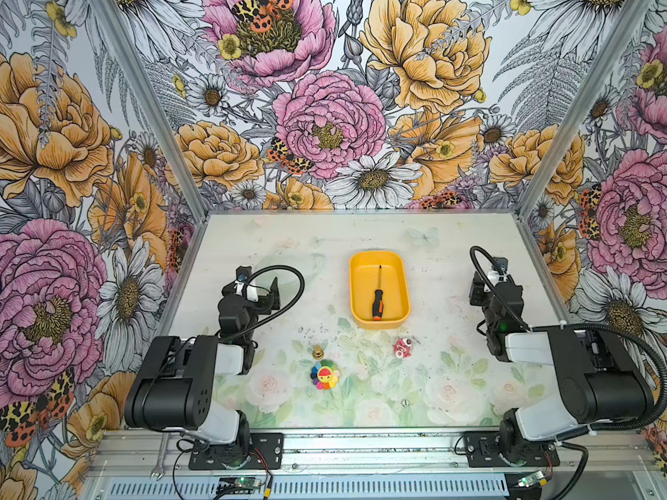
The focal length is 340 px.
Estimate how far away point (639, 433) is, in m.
0.789
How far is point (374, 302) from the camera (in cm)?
98.7
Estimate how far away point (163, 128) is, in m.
0.985
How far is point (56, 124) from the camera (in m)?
0.652
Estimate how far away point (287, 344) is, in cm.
92.1
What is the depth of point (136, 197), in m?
0.899
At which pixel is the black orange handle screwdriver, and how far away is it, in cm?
(378, 309), 95.1 cm
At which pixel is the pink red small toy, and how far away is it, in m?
(402, 347), 0.864 m
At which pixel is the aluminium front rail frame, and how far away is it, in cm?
(144, 463), 74.5 cm
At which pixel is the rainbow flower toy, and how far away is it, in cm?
(325, 373), 85.1 cm
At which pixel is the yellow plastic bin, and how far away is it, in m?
(370, 270), 1.082 m
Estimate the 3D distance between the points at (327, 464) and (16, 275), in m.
0.696
